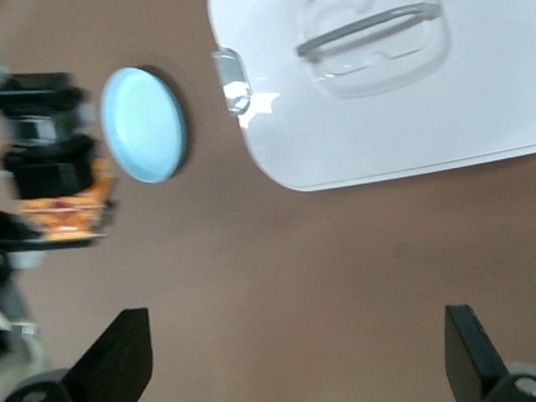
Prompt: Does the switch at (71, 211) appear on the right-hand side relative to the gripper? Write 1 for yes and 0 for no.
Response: 0

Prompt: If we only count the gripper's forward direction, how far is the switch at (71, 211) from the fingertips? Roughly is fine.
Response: 7 in.

